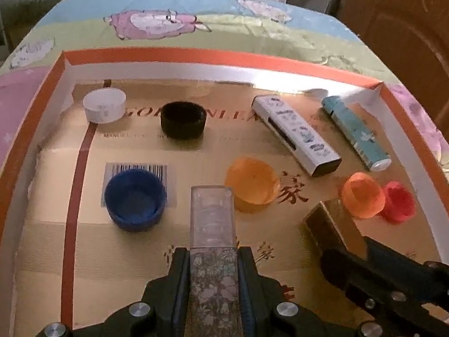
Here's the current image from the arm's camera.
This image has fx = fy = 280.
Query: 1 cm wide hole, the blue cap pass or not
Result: No.
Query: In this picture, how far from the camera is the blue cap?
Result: From where the picture was taken, the blue cap is about 13 cm away.
